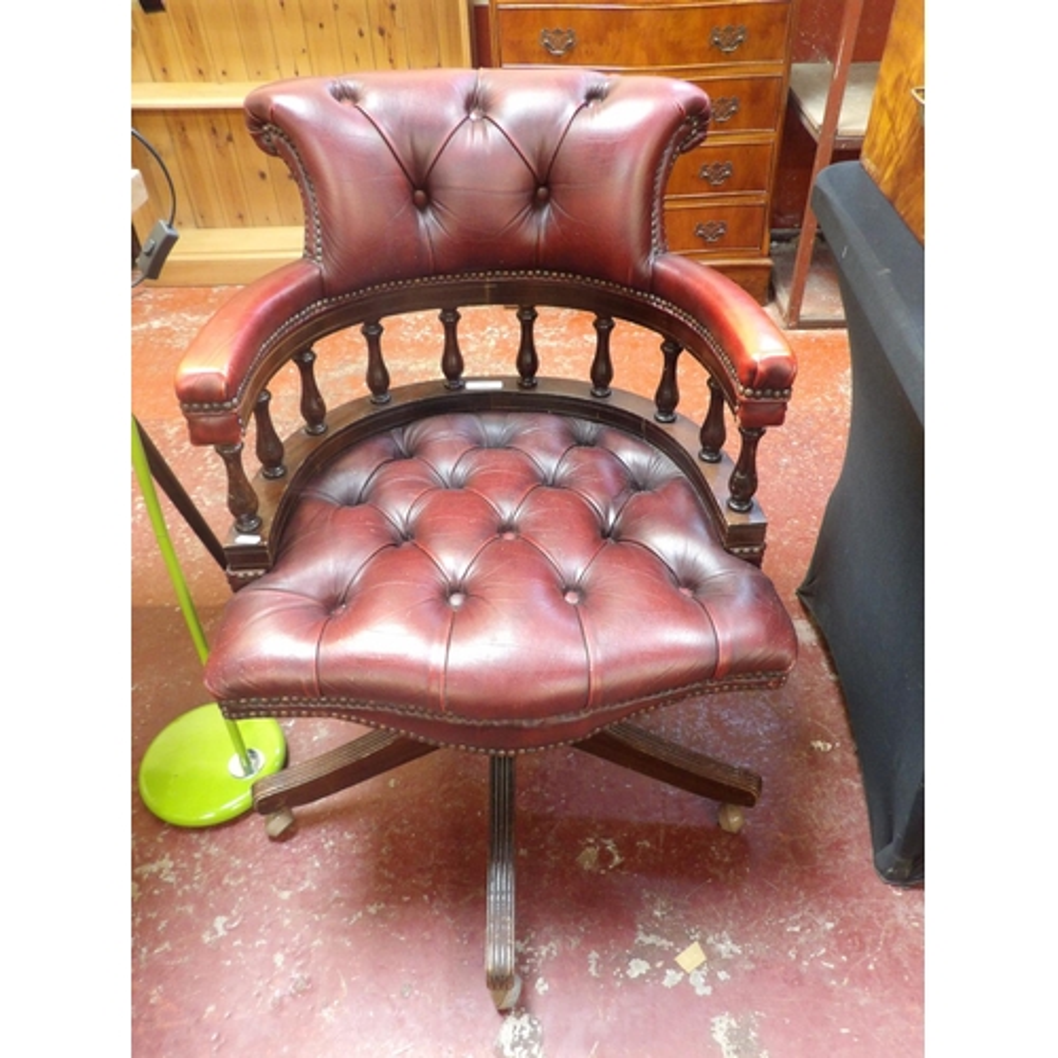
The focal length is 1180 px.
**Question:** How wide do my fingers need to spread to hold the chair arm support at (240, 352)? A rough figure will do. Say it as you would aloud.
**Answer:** seven centimetres

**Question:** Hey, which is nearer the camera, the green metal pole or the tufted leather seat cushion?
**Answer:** the tufted leather seat cushion

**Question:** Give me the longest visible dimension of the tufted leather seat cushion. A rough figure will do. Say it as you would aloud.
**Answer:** forty-nine centimetres

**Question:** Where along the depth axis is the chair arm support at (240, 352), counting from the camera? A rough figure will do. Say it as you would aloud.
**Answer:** one hundred six centimetres

